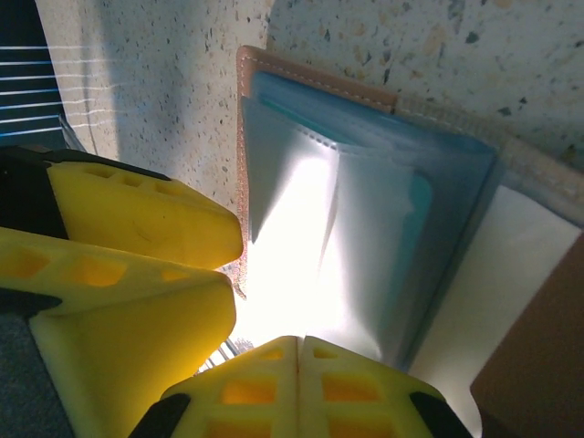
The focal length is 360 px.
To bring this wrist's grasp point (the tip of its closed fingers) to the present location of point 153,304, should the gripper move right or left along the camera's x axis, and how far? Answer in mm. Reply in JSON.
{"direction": "left", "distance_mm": 27}

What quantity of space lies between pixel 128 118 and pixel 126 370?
225mm

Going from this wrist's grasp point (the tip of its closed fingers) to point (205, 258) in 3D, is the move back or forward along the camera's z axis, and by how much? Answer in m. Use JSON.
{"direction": "forward", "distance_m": 0.030}

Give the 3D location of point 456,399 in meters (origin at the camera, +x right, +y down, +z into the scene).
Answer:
(0.039, 0.042, 0.083)

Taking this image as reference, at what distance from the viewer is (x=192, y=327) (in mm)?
73

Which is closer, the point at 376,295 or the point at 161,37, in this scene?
the point at 376,295

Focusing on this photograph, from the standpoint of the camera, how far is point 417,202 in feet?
0.245

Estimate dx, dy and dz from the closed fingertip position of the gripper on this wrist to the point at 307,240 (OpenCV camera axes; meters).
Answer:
(0.003, -0.029, 0.019)

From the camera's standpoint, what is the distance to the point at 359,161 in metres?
0.084

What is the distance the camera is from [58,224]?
0.115 m

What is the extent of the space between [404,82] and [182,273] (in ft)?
0.206

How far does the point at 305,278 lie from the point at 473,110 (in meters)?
0.073

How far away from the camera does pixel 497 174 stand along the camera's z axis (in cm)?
6.5

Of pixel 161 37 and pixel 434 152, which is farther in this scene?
pixel 161 37

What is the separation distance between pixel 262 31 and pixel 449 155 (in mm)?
71

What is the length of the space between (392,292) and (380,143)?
3.6cm

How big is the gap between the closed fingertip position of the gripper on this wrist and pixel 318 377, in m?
0.025

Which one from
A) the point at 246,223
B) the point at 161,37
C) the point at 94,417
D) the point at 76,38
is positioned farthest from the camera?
the point at 76,38

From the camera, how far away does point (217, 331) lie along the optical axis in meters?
0.080

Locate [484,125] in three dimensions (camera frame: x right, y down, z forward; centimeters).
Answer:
(3.5, -1.8, 6.6)

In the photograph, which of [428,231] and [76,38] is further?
[76,38]

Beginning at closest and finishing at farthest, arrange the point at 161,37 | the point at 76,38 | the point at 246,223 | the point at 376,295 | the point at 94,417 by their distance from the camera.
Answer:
the point at 94,417
the point at 376,295
the point at 246,223
the point at 161,37
the point at 76,38

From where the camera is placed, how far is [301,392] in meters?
0.063

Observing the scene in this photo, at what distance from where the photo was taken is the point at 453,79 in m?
0.067

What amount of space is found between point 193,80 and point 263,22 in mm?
57

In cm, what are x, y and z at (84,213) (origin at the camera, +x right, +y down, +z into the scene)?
(-6.8, -0.3, 11.5)

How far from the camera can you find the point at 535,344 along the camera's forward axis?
0.211ft
